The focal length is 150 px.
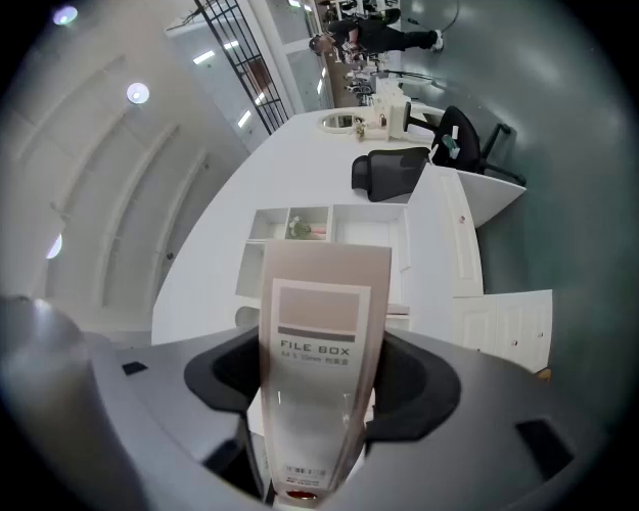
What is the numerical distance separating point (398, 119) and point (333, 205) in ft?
4.192

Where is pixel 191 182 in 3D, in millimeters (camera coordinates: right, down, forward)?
(-4202, -2384, 3936)

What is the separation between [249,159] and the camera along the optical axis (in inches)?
73.79

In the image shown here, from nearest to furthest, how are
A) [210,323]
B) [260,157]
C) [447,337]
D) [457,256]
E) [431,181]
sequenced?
[447,337] < [457,256] < [431,181] < [210,323] < [260,157]

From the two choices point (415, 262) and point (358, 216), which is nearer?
point (415, 262)

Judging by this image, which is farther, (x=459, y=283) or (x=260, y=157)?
(x=260, y=157)

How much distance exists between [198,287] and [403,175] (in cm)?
227.9

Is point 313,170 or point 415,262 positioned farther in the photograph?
point 313,170

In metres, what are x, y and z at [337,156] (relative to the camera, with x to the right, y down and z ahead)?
(0.199, -1.079, 1.509)

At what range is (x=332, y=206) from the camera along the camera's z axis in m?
1.066

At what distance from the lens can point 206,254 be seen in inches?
60.11

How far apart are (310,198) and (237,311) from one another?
44.74 inches

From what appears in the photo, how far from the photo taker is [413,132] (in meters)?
1.314

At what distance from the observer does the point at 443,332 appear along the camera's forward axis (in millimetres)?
459

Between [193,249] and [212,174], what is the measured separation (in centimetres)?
459.7

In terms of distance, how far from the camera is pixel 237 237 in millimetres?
1473

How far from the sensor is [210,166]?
4362 millimetres

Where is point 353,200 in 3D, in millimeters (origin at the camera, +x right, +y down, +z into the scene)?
(297, -483, 1299)

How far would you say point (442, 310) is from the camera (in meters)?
0.497

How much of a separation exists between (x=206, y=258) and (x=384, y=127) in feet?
8.170

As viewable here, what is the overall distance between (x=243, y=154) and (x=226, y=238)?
5432mm

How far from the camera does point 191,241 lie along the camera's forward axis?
1.668m

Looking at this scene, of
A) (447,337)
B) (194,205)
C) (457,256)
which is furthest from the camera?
(194,205)
